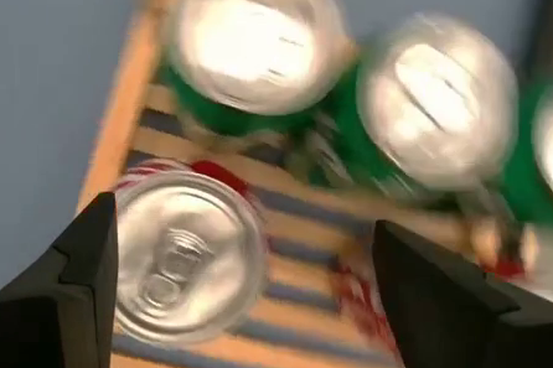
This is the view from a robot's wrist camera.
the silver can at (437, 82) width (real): 5cm
